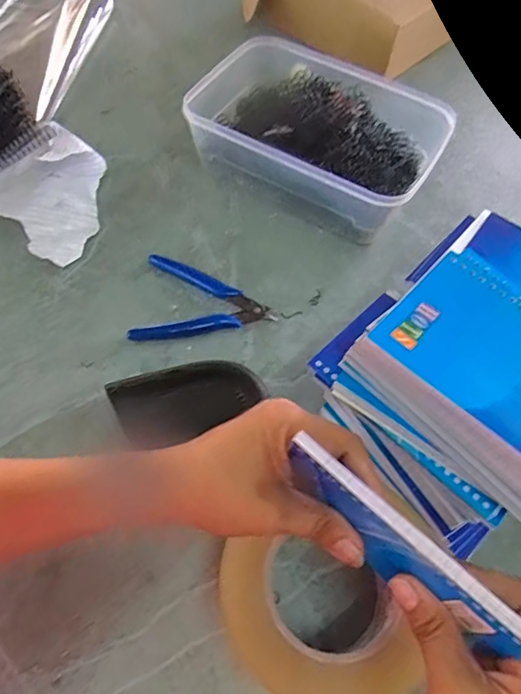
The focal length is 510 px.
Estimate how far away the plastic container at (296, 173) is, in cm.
51.3
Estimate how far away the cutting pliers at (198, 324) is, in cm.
44.3
